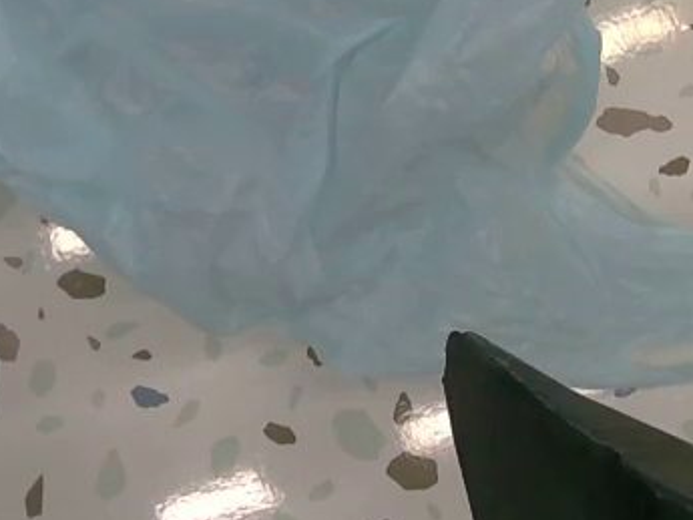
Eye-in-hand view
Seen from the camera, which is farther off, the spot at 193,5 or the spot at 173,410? the spot at 173,410
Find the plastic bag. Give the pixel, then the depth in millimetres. 286,71, 242mm
